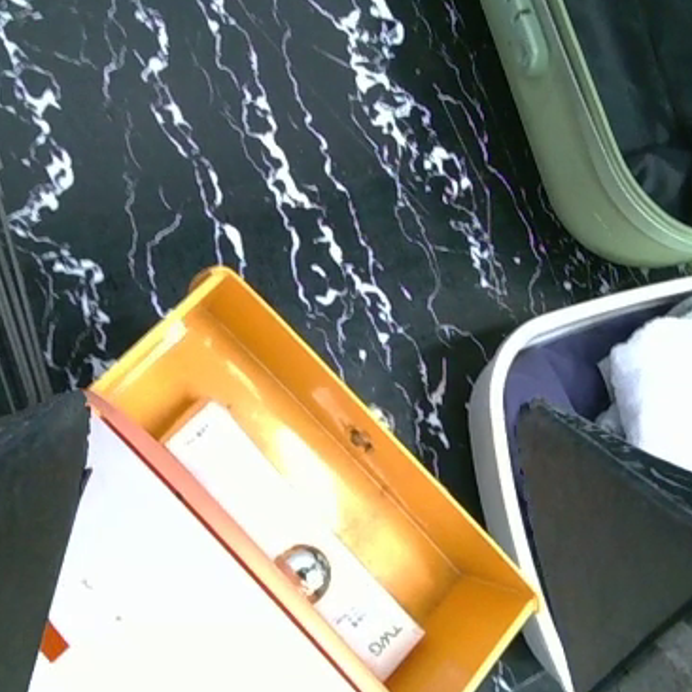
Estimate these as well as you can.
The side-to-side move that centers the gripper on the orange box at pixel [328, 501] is 0.011 meters to the right.
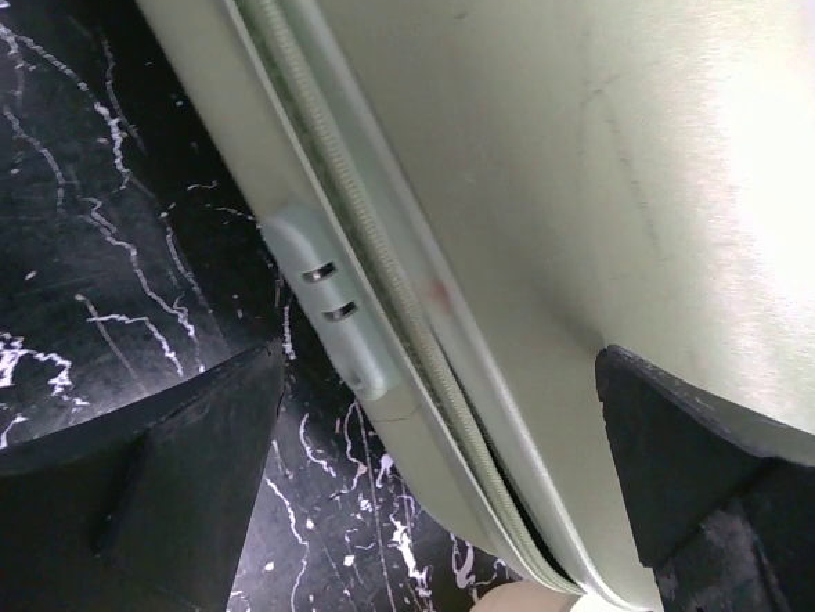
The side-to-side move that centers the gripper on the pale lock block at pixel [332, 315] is 0.039 meters to the left.
